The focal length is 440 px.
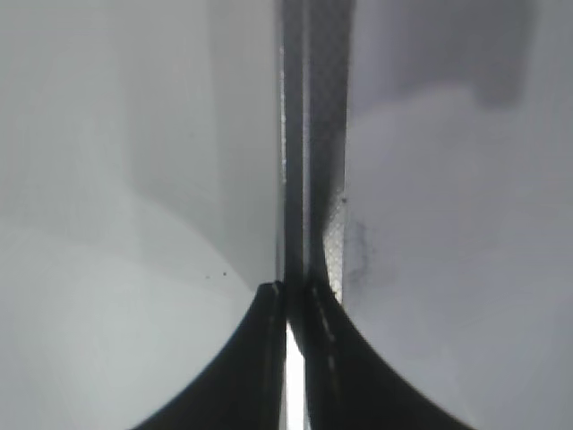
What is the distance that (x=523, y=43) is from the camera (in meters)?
0.108

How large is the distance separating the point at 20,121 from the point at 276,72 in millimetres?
63

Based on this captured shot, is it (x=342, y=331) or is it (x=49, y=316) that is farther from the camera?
(x=49, y=316)

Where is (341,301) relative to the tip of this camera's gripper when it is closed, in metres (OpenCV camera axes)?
(0.013, -0.006, 0.006)

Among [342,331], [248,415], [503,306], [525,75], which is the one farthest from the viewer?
[503,306]

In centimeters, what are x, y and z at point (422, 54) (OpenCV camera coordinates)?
(3.2, -3.5, 10.6)

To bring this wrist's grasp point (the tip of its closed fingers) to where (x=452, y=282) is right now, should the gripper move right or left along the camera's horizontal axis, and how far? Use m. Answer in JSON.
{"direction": "right", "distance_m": 0.045}

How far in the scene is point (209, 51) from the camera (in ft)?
0.345

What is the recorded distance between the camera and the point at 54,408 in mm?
138

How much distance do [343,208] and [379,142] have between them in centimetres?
1.9

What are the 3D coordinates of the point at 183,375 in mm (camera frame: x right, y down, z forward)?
(-32, 54, 137)

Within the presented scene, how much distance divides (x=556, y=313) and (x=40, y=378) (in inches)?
6.20

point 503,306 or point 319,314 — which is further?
point 503,306

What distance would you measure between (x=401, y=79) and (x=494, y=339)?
0.085m

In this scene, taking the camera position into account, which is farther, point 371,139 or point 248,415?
point 371,139

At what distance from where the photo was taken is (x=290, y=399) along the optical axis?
14.3 cm

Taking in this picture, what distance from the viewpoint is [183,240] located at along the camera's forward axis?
0.122 metres

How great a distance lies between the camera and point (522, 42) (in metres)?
0.108

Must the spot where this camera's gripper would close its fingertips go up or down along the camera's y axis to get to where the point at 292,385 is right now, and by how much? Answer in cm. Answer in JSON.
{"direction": "down", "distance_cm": 2.4}

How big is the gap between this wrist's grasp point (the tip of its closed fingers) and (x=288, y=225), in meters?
0.029

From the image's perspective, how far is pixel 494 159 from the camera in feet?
0.387

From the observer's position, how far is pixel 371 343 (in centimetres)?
13.3

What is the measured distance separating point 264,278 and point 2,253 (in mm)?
71

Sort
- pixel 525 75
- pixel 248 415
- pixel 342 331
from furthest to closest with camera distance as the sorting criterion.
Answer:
pixel 525 75 > pixel 342 331 > pixel 248 415

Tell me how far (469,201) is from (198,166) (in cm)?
7.3

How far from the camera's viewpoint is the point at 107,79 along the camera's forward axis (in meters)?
0.106

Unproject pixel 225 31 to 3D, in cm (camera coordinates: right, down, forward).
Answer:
(-1.4, -4.0, 10.4)
